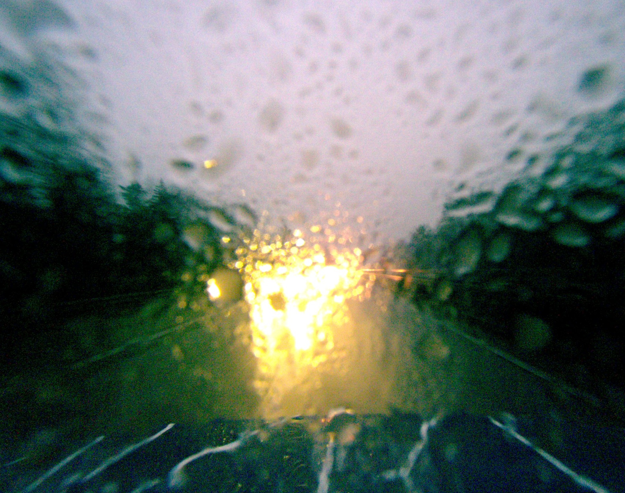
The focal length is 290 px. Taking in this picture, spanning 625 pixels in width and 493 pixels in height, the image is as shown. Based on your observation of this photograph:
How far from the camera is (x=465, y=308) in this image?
28.9 feet

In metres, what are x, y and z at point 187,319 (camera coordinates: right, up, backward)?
(-4.47, -2.71, -10.78)

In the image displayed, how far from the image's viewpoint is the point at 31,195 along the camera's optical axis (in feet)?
86.2

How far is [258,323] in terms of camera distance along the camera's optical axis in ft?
30.2

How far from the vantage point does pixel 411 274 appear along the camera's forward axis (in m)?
18.4

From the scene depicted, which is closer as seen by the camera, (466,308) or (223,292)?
(466,308)

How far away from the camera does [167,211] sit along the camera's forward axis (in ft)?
130

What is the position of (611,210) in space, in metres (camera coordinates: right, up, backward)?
(35.66, 4.39, -31.24)

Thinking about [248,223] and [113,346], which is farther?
[248,223]

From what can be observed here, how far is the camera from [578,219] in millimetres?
34543

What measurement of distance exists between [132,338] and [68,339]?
195 cm

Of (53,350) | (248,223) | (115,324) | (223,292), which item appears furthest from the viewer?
(248,223)

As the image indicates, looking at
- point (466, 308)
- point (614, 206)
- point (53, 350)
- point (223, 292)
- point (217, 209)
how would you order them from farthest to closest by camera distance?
1. point (217, 209)
2. point (614, 206)
3. point (223, 292)
4. point (466, 308)
5. point (53, 350)

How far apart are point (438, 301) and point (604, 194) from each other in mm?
35336

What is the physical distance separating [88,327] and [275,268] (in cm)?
6174

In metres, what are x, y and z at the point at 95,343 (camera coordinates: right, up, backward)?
(-5.46, -2.49, -7.72)

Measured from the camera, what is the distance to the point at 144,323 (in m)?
10.3

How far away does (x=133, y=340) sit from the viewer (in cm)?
778

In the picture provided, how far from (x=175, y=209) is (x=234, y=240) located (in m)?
19.6

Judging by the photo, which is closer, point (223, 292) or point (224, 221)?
point (223, 292)

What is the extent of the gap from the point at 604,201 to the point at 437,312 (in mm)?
37411

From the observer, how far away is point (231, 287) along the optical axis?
28789 millimetres

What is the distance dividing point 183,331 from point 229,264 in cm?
2178
